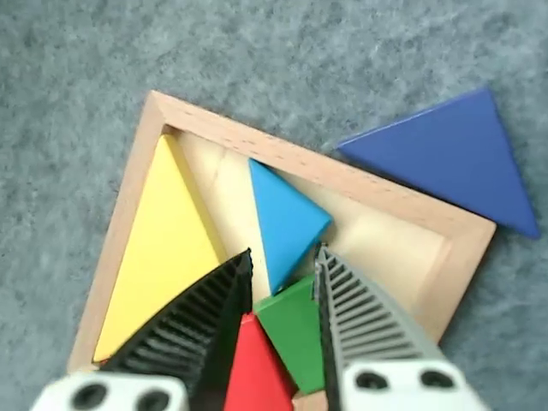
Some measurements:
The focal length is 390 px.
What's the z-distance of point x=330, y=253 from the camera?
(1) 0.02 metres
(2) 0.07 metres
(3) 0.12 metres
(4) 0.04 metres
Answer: (3) 0.12 metres
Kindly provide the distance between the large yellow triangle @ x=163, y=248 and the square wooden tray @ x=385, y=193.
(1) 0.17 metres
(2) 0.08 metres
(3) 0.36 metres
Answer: (2) 0.08 metres
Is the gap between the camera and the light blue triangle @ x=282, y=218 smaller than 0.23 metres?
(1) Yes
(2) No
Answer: (1) Yes
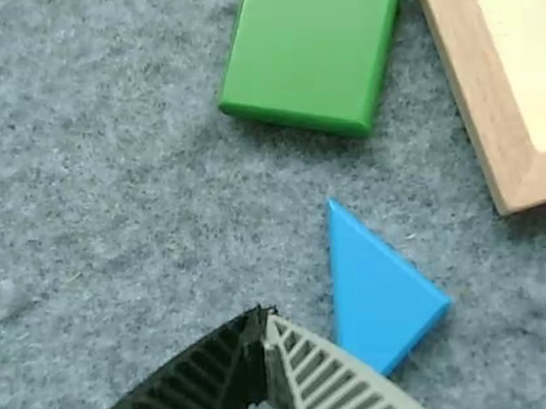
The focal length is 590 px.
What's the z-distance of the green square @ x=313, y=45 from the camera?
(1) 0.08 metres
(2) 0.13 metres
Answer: (2) 0.13 metres
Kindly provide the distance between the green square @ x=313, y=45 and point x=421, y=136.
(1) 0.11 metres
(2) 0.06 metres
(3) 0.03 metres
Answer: (3) 0.03 metres
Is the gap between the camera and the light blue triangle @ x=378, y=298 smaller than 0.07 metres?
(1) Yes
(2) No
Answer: (2) No
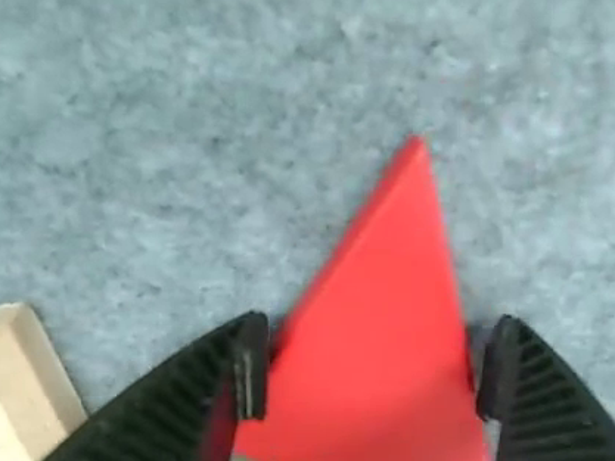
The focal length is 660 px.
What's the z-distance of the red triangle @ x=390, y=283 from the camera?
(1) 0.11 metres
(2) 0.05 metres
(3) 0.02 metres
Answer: (1) 0.11 metres
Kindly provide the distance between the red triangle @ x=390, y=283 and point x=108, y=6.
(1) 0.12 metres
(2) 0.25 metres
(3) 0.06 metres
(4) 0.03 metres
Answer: (3) 0.06 metres
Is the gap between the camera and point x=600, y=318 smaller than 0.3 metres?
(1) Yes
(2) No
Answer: (1) Yes
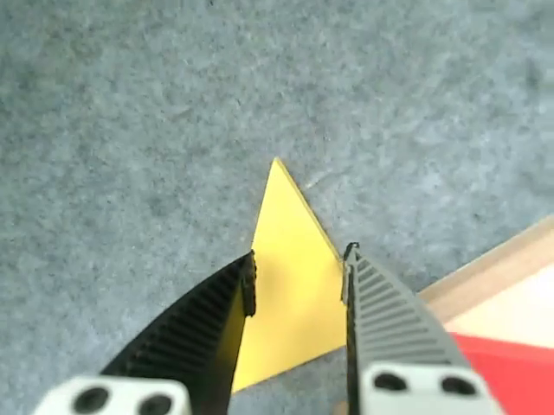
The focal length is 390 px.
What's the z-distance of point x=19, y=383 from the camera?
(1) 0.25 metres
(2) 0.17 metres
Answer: (2) 0.17 metres
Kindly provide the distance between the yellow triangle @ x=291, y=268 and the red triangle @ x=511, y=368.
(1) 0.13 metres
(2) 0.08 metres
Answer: (2) 0.08 metres
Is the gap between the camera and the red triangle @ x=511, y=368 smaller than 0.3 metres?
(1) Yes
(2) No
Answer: (1) Yes
